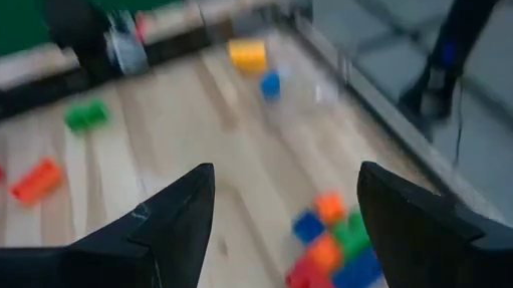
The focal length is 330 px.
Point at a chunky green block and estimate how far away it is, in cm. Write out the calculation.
Position in the image: (84, 116)
Edge pixels: (66, 122), (107, 111)
Apparent size = √((107 - 66)² + (122 - 111)²) = 42 px
Real size ≈ 6.5 cm
Distance from the camera = focal length · real size / apparent size = 330 · 6.5 / 42 = 51.1 cm
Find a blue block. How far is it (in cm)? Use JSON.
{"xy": [351, 280], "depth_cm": 35.3}
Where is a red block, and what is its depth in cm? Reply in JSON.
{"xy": [309, 285], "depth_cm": 35.0}
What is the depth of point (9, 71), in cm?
64.0
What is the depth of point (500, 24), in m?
1.949
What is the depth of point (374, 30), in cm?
198.4
